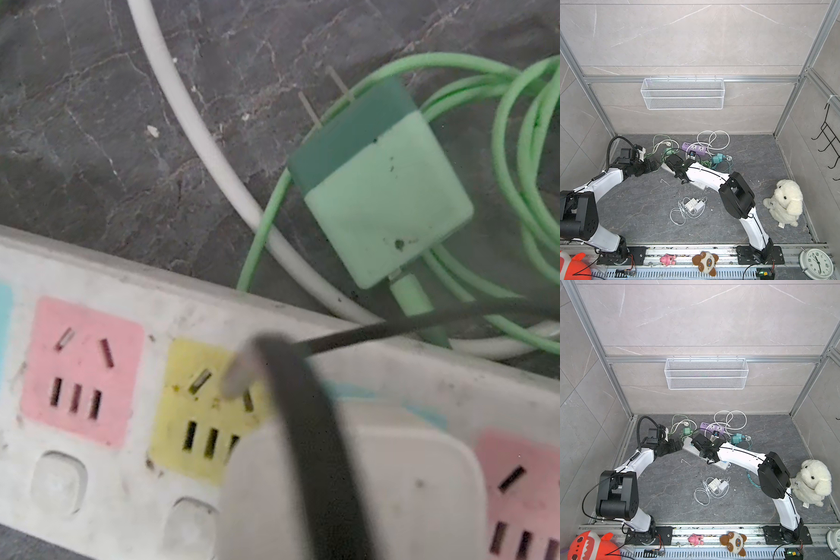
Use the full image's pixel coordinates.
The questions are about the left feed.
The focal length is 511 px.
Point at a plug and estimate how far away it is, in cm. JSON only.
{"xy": [383, 195], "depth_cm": 14.8}
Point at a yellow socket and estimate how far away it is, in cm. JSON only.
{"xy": [198, 423], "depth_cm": 14.0}
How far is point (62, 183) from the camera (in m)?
0.19
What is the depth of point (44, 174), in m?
0.20
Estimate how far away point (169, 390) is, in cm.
14.2
